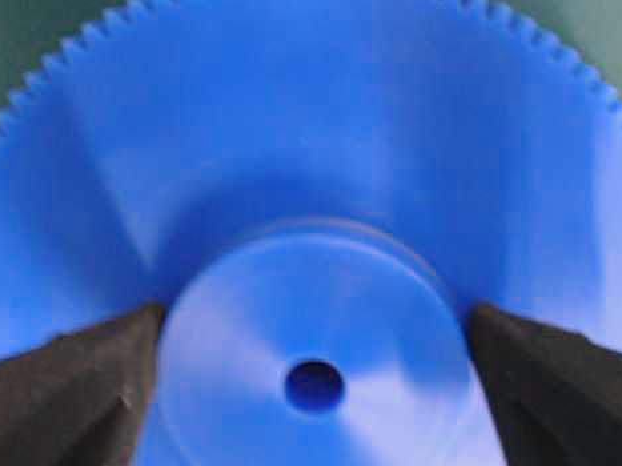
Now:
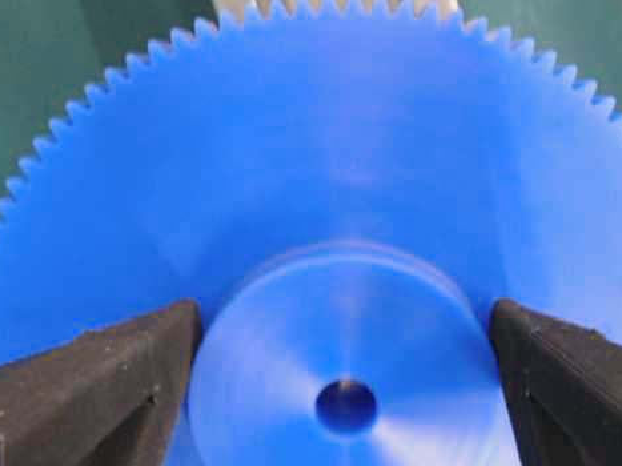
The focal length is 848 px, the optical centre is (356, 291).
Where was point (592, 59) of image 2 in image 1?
out of view
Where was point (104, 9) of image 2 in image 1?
out of view
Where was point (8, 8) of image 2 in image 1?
out of view
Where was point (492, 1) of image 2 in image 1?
out of view
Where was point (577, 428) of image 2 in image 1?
on the gripper
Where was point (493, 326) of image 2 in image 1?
moved
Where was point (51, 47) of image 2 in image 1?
out of view
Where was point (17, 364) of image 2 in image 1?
on the gripper
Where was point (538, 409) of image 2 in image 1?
on the gripper
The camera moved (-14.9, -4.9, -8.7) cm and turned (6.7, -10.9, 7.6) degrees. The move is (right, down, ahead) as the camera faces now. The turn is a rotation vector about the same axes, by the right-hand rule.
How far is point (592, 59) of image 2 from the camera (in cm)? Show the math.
Same point in image 1: out of view, so can't triangulate
Estimated depth ≈ 23.8 cm
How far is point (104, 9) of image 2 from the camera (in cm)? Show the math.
Same point in image 1: out of view, so can't triangulate
Estimated depth ≈ 24.8 cm
